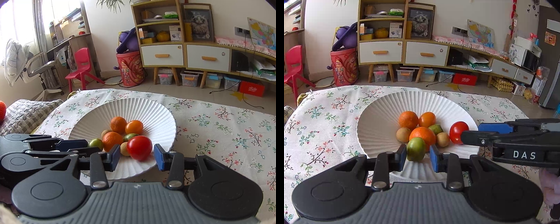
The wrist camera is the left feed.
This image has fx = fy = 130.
Q: Check: the red tomato seen at (139, 147) nearer than 70mm to camera?
A: No.
Q: Looking at this photo, what's the depth of the point at (192, 56), in mm? Roughly is fine.
A: Approx. 878mm.
Q: Can you tell how far the white ridged plate seen at (152, 110) is from the camera, in mm? Roughly is fine.
A: Approx. 278mm.
Q: Which is at a greater distance from the camera, the point at (165, 8) or the point at (171, 124)?
A: The point at (165, 8).
Q: 200mm — is the point at (210, 116) closer than that to the camera?
A: No.
Q: Work out how far the point at (181, 23) is from the camera's viewpoint. In mm, please. Roughly is fine.
A: Approx. 751mm.
Q: Is the point at (234, 158) nearer to the camera than the point at (161, 92), or the other way round?
A: The point at (234, 158).
